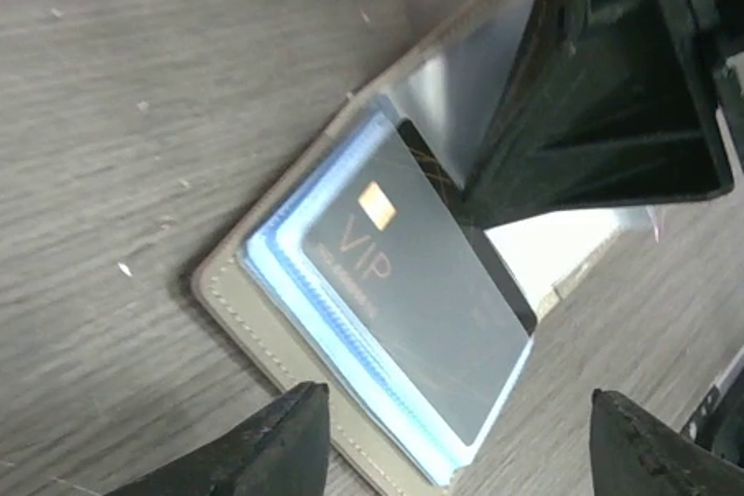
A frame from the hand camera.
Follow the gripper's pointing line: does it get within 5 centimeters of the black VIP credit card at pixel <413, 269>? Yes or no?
yes
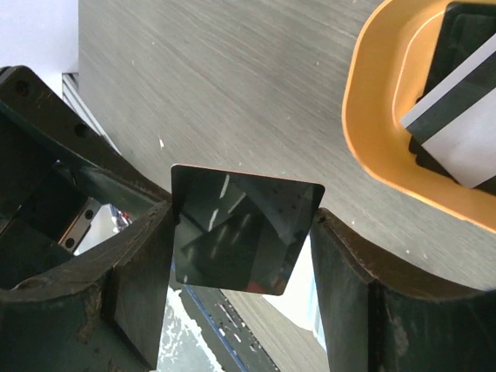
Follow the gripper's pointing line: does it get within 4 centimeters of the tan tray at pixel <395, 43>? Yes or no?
no
